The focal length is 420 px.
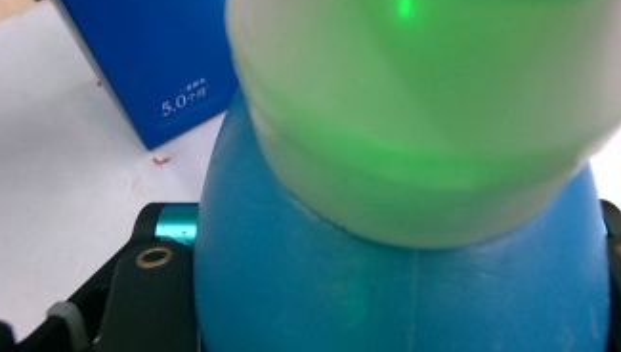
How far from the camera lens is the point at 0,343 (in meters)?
0.062

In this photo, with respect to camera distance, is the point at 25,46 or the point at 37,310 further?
the point at 25,46

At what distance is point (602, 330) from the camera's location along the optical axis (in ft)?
0.206

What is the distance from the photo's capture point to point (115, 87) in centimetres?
23.0

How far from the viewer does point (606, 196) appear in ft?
0.845

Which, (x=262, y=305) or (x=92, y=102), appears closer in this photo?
(x=262, y=305)

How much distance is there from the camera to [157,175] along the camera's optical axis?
270 mm

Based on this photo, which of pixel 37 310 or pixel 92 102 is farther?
pixel 92 102

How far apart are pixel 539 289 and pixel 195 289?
0.181 feet

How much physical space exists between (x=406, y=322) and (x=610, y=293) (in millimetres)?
38

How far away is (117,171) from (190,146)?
0.157 feet

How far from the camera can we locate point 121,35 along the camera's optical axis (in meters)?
0.211

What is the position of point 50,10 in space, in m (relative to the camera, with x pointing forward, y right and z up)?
(0.366, -0.230, 0.147)

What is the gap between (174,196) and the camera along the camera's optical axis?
26.2 centimetres

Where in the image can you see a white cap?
(436, 81)

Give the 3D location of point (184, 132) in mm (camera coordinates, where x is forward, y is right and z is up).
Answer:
(288, -87, 30)

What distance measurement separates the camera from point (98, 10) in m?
0.197

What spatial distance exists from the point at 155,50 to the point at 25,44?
18.8 cm
